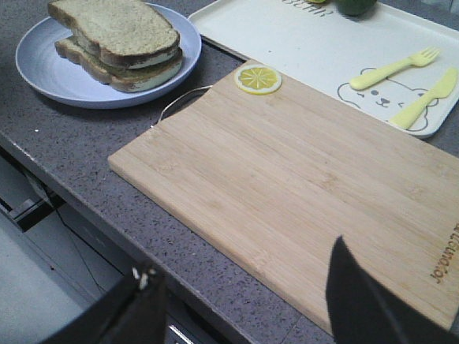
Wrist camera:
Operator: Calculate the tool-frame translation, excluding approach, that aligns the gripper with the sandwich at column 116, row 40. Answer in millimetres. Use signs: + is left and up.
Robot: (142, 63)
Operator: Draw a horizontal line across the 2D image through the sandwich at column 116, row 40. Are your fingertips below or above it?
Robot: below
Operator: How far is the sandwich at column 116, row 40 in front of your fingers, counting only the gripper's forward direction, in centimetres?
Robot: 38
